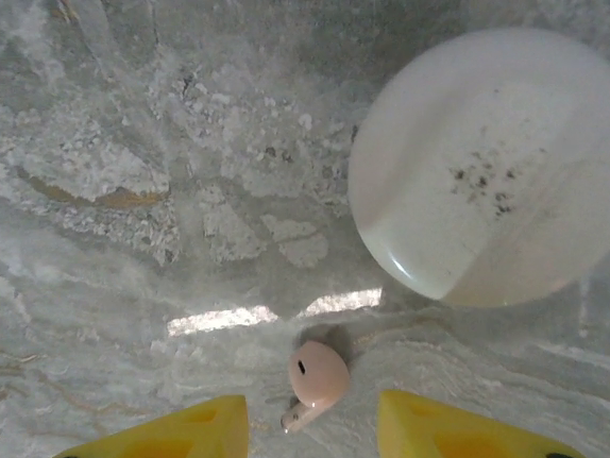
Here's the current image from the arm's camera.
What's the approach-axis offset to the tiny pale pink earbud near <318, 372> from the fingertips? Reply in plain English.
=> About 13 millimeters.
